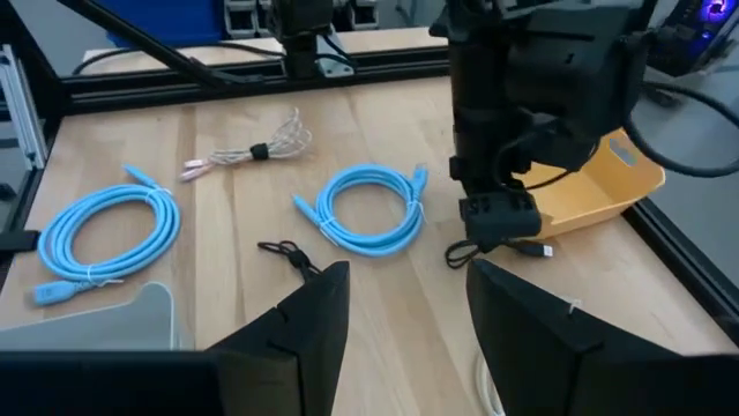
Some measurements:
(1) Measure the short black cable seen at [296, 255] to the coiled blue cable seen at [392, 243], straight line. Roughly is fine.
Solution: 109 mm.
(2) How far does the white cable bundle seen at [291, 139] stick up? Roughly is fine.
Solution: 18 mm.
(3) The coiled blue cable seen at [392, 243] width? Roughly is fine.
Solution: 152 mm.
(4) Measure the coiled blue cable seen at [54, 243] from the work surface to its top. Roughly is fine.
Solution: 19 mm.
